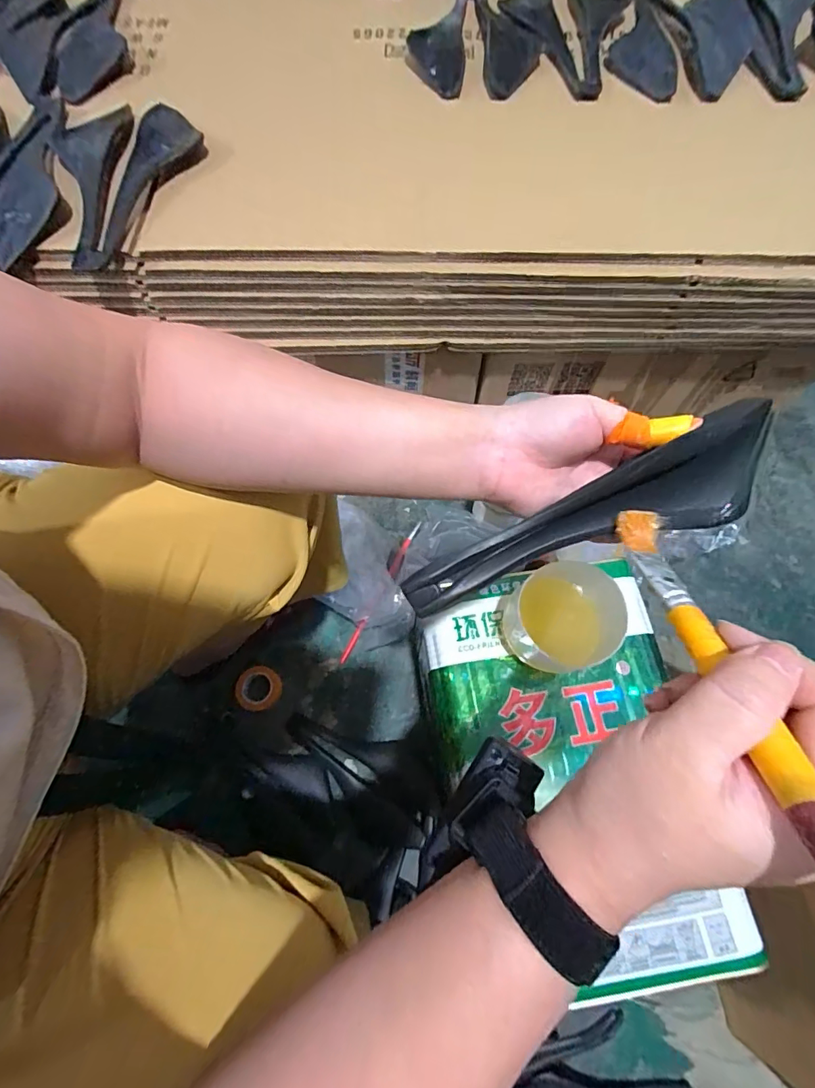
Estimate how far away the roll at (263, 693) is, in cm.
67.5
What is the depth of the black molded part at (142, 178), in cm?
44.7
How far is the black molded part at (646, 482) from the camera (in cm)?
27.1
